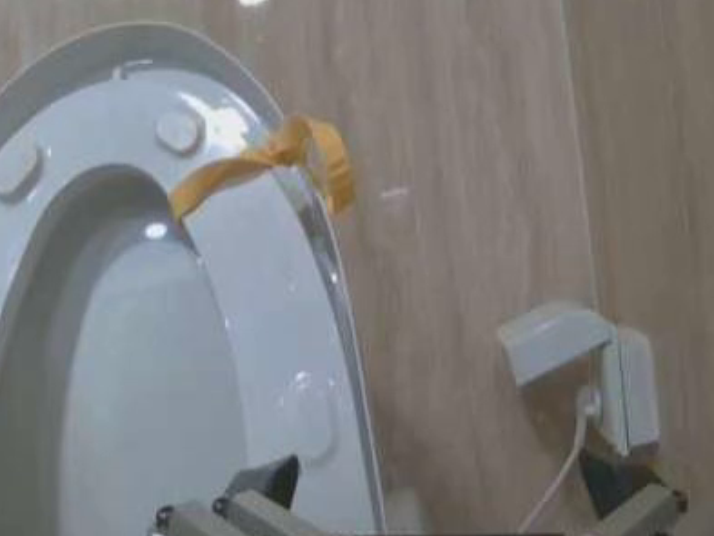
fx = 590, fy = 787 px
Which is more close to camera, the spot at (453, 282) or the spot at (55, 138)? The spot at (55, 138)
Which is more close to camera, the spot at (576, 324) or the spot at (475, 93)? The spot at (576, 324)
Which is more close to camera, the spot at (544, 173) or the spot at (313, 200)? The spot at (313, 200)
